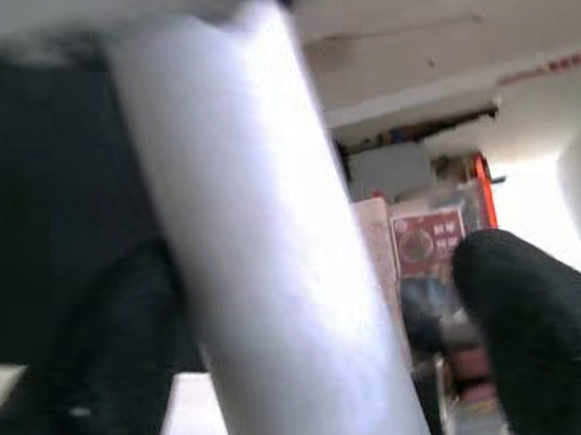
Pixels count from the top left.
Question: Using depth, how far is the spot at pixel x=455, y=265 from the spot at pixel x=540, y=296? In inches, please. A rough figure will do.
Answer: about 1 inch

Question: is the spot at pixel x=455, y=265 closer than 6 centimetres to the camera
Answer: no

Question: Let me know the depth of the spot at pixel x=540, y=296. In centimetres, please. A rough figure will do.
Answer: about 7 centimetres

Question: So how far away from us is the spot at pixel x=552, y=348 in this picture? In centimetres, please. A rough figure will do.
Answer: about 7 centimetres

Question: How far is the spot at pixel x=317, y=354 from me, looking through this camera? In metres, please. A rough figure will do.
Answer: about 0.08 metres

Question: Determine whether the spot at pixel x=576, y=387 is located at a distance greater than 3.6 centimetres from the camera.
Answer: yes

